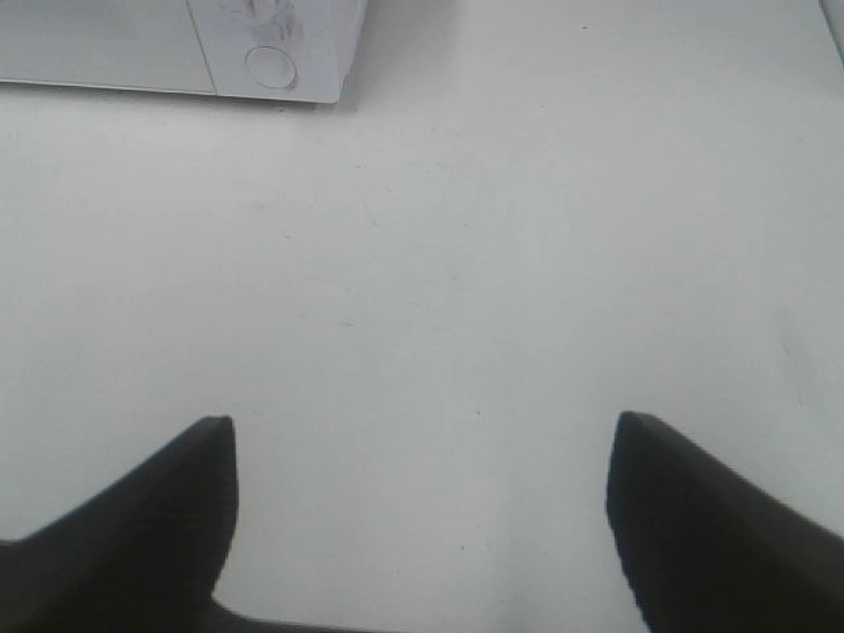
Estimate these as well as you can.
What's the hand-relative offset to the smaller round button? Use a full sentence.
The hand-frame displacement from the fingertips to the smaller round button is 3.8 inches to the left, 2.1 inches up and 15.4 inches forward.
